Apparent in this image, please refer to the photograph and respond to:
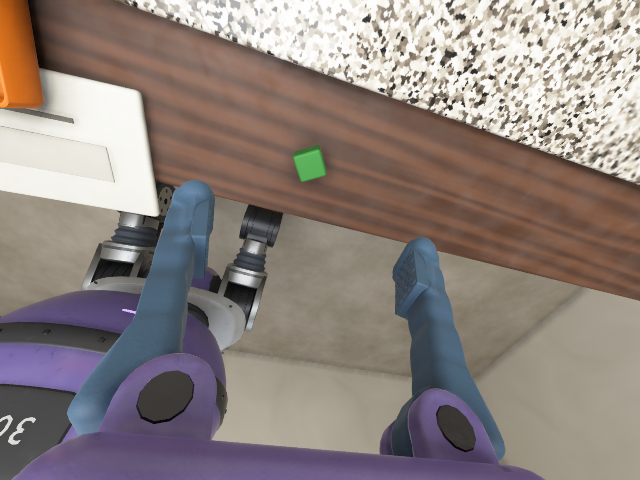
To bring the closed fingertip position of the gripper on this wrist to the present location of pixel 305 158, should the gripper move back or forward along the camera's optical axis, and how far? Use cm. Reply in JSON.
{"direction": "forward", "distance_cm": 12.7}

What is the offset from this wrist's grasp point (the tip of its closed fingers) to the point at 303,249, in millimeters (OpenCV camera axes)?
(-80, 52, 1133)

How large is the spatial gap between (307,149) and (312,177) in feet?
0.10

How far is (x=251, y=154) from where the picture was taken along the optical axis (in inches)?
11.04

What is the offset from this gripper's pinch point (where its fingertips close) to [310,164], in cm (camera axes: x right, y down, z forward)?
(-0.6, -7.6, 13.0)

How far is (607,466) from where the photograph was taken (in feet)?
3.94

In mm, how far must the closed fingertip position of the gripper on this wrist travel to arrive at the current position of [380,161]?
189

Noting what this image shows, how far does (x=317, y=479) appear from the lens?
36 mm

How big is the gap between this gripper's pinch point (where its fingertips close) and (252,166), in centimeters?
18.7

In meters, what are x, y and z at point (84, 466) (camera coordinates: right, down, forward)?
(-0.029, 0.027, 0.030)

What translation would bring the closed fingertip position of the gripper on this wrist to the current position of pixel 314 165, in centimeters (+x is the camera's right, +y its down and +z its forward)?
(-0.2, -7.5, 13.1)

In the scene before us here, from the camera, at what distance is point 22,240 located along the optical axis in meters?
1.21

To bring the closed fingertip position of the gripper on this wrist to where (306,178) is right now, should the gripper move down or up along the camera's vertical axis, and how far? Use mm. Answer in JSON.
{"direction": "up", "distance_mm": 63}

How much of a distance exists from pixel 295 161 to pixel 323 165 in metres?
0.03

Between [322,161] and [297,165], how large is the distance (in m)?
0.03

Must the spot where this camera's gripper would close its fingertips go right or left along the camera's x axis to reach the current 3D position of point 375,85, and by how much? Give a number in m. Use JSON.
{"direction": "right", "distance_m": 0.056}

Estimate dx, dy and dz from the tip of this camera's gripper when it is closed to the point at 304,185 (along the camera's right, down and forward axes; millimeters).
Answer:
(-15, -62, 166)

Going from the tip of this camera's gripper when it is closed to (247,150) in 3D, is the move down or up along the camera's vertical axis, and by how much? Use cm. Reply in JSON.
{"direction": "up", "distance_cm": 9.5}

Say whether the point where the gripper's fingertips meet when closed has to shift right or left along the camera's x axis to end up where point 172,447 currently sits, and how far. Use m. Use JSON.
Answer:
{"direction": "left", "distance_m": 0.017}

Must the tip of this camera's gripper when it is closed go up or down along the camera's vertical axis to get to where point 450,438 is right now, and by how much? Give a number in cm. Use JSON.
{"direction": "down", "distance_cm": 4.9}
